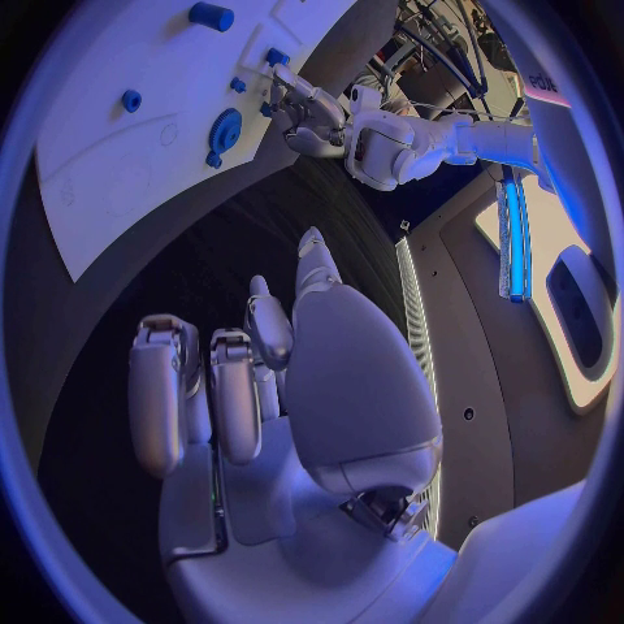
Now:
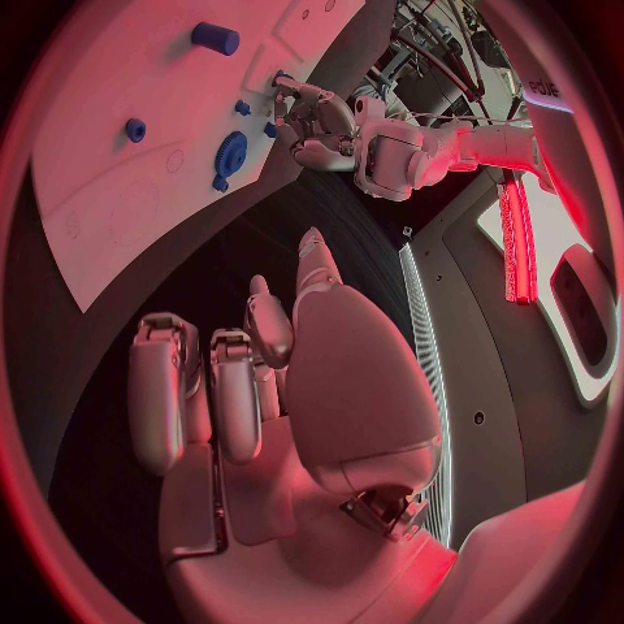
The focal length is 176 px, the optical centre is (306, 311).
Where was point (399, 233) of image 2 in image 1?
[397, 226]
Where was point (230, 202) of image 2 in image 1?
[224, 180]
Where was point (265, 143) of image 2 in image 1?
[261, 122]
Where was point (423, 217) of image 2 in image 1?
[421, 212]
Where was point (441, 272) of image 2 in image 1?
[436, 267]
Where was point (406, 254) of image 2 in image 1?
[402, 247]
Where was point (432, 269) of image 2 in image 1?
[428, 264]
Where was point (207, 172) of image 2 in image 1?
[201, 147]
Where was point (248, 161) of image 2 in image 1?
[243, 139]
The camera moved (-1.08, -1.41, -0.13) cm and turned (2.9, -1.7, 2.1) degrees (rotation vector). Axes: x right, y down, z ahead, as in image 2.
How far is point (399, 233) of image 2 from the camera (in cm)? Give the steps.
In image 1: (397, 226)
Lens distortion: too large to triangulate
Depth ≈ 237.2 cm
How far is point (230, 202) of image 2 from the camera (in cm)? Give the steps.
In image 1: (224, 180)
Lens distortion: too large to triangulate
Depth ≈ 34.6 cm
